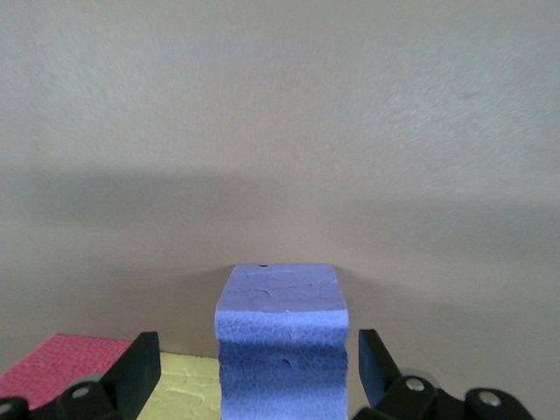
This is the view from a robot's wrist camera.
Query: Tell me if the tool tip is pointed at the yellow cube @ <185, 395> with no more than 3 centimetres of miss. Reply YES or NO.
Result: NO
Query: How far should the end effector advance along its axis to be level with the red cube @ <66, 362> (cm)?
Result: About 3.6 centimetres, forward only.
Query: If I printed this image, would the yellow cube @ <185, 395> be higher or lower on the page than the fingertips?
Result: The yellow cube @ <185, 395> is lower in the image.
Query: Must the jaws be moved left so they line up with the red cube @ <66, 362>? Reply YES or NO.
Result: YES
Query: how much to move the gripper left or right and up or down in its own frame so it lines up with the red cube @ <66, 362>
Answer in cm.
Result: It's 11.9 centimetres to the left and 3.6 centimetres down in the gripper's frame.
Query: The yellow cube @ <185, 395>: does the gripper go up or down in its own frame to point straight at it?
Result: Move the gripper down.
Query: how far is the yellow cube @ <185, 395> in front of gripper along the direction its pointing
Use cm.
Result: Something like 1.5 centimetres.
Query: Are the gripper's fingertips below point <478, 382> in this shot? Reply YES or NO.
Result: NO.
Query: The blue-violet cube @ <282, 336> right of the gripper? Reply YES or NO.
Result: YES
